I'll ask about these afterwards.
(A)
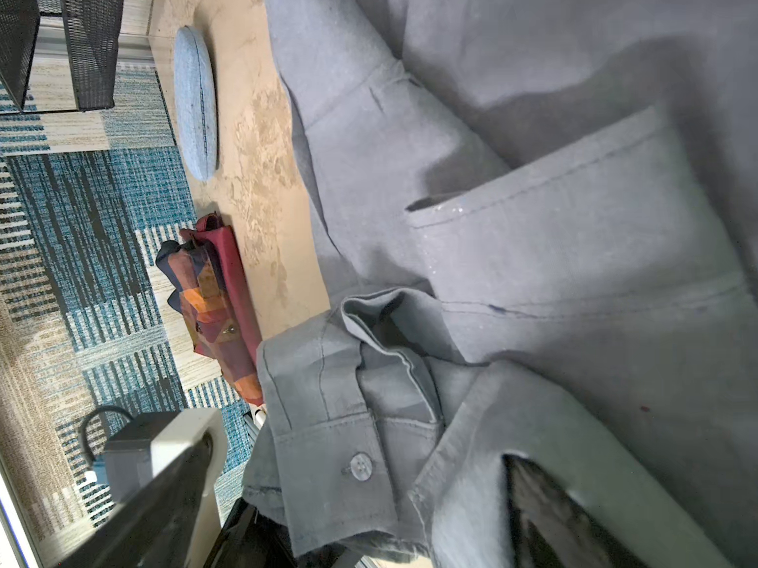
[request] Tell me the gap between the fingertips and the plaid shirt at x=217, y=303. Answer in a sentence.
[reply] From the end effector fingertips to the plaid shirt at x=217, y=303 it is 42.5 cm.
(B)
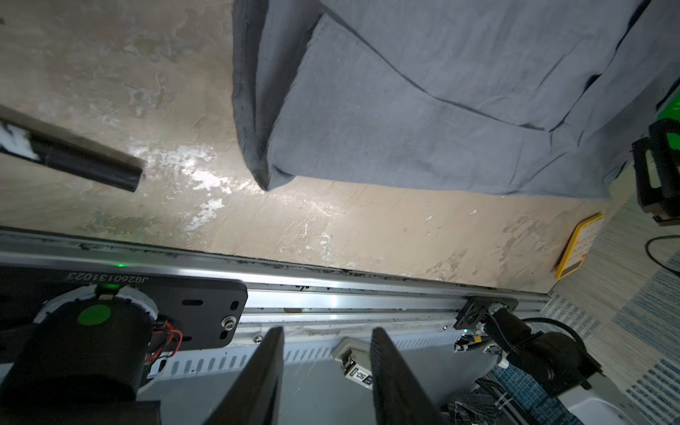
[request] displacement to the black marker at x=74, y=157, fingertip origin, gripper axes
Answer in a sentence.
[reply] Relative to the gripper's fingertips, the black marker at x=74, y=157 is positioned 13.3 cm to the left, 5.2 cm up and 6.4 cm forward.
